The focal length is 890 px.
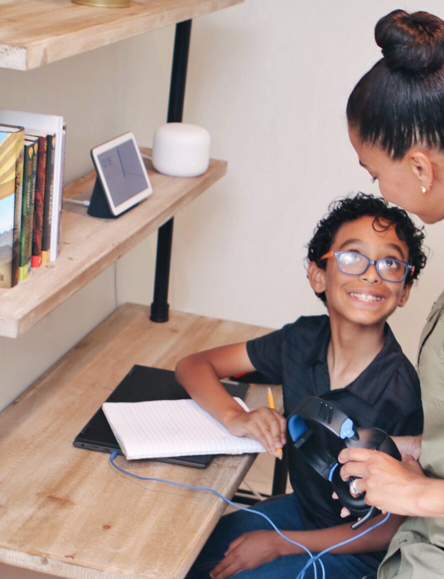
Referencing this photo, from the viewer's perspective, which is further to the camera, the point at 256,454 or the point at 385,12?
the point at 385,12

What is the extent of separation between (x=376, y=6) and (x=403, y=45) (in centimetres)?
121

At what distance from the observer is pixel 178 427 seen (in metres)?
1.78

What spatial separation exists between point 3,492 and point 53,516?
0.11 m

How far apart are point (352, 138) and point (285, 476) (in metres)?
1.39

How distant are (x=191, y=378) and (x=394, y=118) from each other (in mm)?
821

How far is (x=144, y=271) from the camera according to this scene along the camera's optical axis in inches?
108

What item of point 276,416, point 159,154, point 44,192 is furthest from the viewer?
point 159,154

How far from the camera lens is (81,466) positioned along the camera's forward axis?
1.68 m

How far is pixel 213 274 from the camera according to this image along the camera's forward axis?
2.78 metres

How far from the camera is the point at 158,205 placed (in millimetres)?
1896

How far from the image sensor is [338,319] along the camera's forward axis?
1796 millimetres

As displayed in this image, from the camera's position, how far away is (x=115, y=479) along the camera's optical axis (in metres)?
1.64

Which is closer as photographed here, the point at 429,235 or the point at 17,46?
the point at 17,46

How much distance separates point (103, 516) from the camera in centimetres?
152

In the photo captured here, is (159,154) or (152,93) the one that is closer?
(159,154)

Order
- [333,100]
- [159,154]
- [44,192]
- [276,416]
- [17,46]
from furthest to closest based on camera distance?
[333,100] > [159,154] > [276,416] > [44,192] > [17,46]

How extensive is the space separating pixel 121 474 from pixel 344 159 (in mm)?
1244

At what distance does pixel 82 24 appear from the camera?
54.6 inches

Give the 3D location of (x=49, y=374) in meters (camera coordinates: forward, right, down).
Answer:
(2.02, -0.39, 0.19)

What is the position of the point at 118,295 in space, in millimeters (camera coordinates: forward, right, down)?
(2476, -287, 18)

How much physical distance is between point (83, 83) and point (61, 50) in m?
0.80

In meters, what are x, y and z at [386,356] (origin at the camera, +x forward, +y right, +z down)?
(1.76, 0.33, 0.13)
